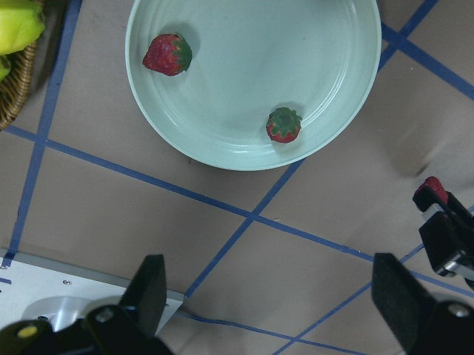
Distance from the fingertips to the plate at (304, 55): 19.1 cm.
You point straight at the strawberry at (168, 55) after moving 6.8 cm to the left and 10.5 cm up.
The fingertips would come level with the strawberry at (168, 55) after a forward move of 11.6 cm.
